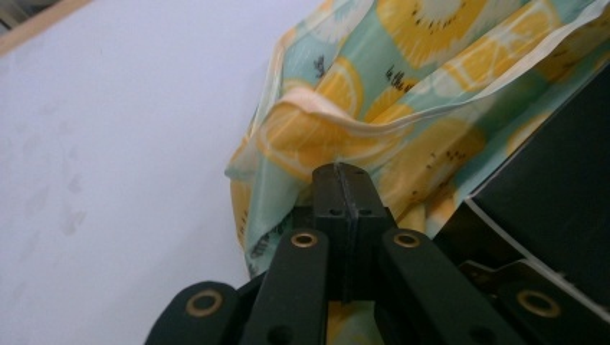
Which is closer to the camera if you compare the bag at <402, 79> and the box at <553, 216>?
the box
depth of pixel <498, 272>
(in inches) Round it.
~3 in
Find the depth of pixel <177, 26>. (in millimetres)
~218 mm
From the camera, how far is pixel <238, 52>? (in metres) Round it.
~0.20 m
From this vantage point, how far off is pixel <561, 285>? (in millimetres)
~64 mm
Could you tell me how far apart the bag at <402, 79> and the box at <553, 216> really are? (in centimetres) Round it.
~6 cm
